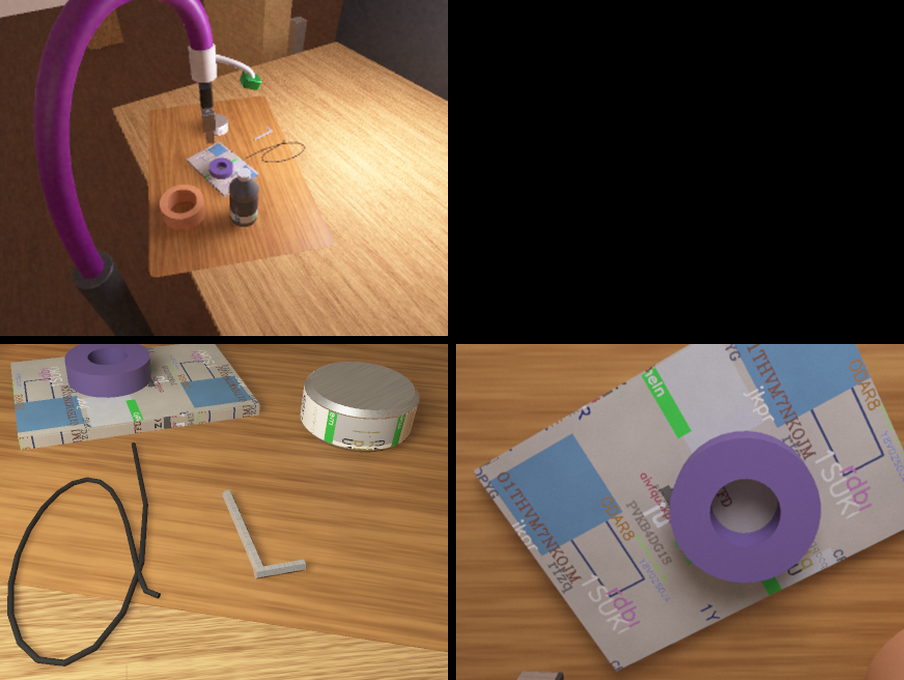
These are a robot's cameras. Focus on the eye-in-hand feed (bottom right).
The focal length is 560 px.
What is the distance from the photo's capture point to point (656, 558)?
281mm

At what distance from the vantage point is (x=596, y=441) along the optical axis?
266 millimetres

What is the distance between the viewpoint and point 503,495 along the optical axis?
0.912ft

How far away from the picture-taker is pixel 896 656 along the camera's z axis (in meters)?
0.280

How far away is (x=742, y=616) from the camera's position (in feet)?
0.976

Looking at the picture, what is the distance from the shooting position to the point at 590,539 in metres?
0.281

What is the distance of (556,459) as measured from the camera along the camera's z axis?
270 millimetres

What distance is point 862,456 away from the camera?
0.256 m
